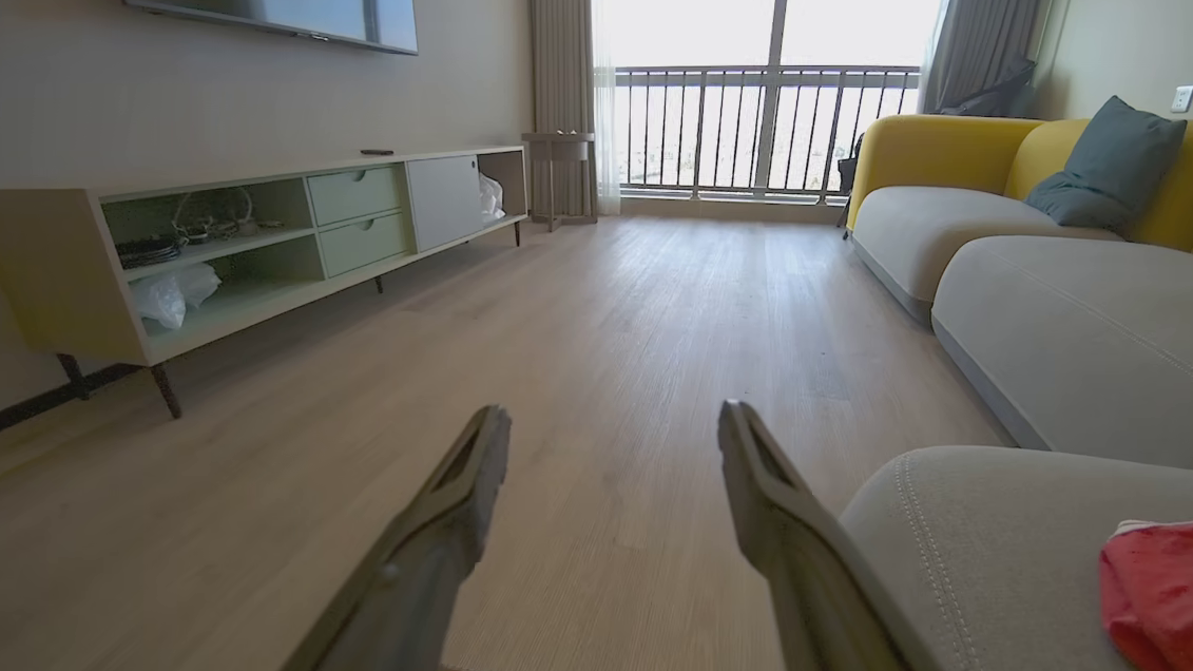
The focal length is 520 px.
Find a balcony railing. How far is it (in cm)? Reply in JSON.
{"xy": [738, 130], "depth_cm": 331.9}
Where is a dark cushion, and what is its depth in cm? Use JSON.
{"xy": [1095, 195], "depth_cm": 138.7}
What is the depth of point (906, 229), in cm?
172.9
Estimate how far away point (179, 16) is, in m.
1.24
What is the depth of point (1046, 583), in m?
0.31
